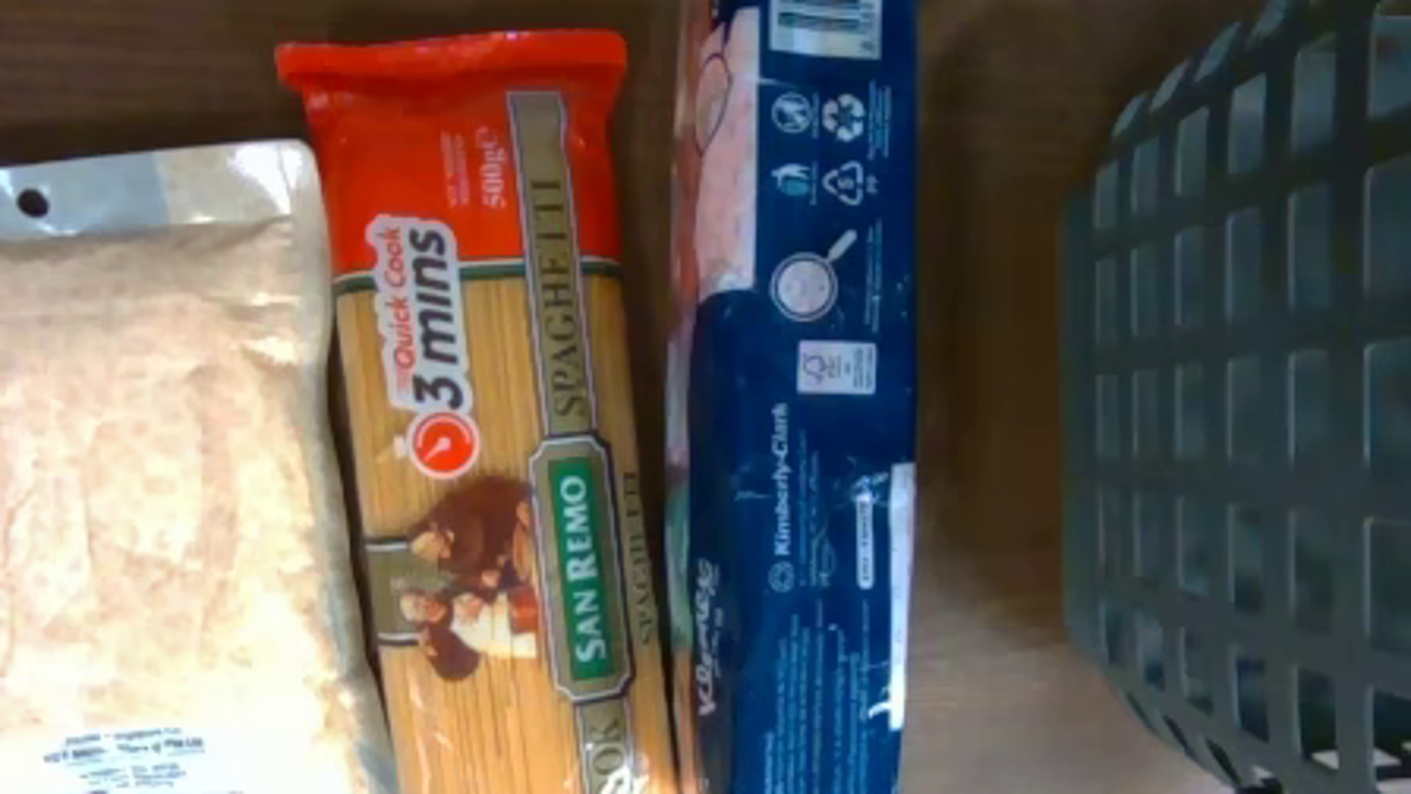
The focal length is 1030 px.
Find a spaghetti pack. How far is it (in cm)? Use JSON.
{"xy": [458, 121], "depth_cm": 29.4}
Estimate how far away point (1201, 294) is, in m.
0.274
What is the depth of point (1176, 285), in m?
0.286
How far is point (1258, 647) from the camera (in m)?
0.255
